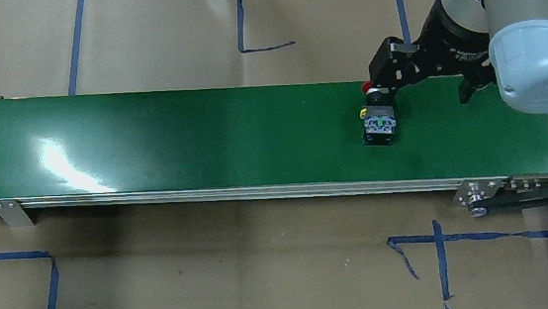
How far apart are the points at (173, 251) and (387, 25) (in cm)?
47.2
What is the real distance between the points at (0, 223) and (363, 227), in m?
0.48
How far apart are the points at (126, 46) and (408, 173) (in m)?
0.47
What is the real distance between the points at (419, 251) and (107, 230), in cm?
40.2
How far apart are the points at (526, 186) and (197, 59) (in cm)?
48.7
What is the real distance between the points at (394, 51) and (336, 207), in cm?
24.1
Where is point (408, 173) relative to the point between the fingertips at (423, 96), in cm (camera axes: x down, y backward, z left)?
8.9, -2.0, 1.4
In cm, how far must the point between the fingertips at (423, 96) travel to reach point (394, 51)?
12.0
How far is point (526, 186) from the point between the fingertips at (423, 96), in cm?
16.8
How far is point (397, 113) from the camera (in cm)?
86.1
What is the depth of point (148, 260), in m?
0.88
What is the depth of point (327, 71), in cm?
98.8
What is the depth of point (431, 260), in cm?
86.3
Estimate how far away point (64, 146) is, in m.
0.88
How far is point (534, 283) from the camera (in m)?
0.84
